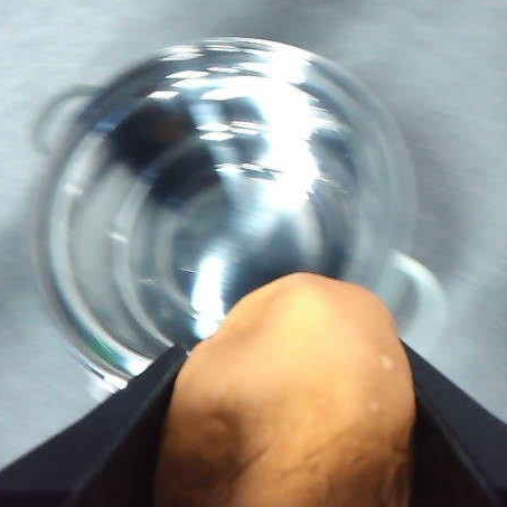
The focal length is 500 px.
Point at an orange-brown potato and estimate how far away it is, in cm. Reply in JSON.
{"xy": [292, 411], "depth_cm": 8.1}
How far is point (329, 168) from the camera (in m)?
0.367
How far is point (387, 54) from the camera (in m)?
0.485
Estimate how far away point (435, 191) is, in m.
0.440
